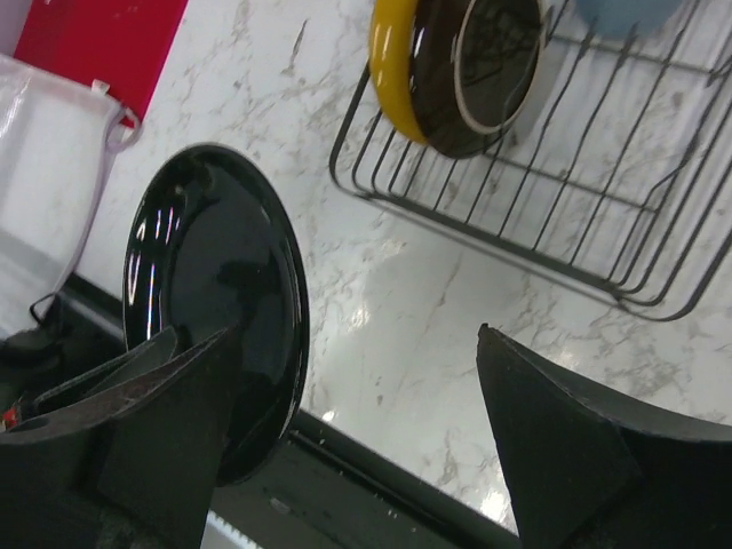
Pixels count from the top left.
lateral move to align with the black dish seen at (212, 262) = 7 cm to the left.
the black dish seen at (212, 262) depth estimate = 21 cm.
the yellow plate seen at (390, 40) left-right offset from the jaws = 2 cm to the right.
